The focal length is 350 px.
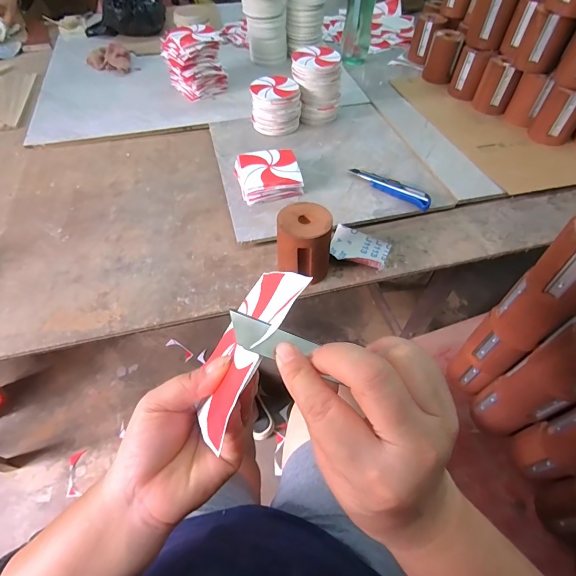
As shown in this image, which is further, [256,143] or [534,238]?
[256,143]

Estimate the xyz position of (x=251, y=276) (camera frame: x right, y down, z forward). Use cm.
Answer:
(-5.7, -1.8, 55.4)

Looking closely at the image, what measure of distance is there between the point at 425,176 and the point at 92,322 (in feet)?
2.076

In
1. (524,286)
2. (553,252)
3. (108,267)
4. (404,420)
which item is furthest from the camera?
(108,267)

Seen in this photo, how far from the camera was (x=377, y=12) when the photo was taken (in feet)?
3.984

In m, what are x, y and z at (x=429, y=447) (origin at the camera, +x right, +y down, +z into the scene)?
(0.058, 0.066, 0.146)

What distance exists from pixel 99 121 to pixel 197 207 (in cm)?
39.6

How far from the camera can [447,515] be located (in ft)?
0.586

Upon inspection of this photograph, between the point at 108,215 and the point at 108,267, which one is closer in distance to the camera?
the point at 108,267

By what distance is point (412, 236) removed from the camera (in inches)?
23.81

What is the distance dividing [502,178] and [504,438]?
47.2 cm

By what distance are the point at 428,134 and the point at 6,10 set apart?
132.5 centimetres

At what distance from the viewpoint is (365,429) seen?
0.496 feet

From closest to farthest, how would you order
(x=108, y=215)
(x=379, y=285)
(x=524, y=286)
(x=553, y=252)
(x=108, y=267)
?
1. (x=553, y=252)
2. (x=524, y=286)
3. (x=108, y=267)
4. (x=108, y=215)
5. (x=379, y=285)

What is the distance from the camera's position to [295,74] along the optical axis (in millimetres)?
739

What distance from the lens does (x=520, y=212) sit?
25.39 inches

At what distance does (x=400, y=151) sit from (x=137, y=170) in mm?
544

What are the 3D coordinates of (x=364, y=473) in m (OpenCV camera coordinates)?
(0.031, 0.076, 0.144)

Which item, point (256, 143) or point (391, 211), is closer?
point (391, 211)

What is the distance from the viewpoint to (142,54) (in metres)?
1.019

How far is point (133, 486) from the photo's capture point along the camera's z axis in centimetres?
19.9

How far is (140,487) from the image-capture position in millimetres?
199

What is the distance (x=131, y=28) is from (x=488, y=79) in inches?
39.22
